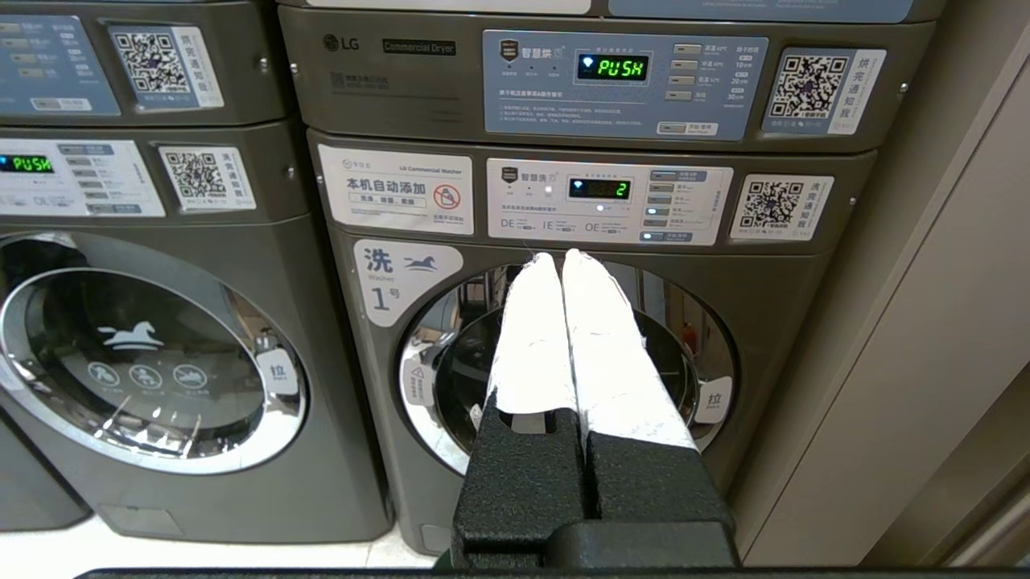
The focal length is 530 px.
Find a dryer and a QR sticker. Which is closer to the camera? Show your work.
Dryer: at (180, 396), depth ≈ 92.6 cm
QR sticker: at (205, 167), depth ≈ 65.8 cm
Comparison: 65.8 < 92.6
Closer to the camera: QR sticker
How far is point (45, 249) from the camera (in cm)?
73.3
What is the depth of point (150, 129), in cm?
62.4
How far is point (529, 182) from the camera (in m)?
0.614
